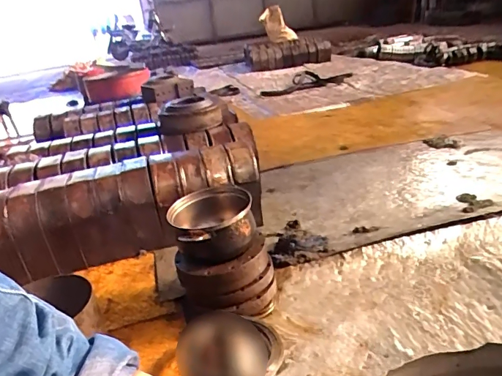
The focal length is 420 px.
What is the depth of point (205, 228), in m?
1.033
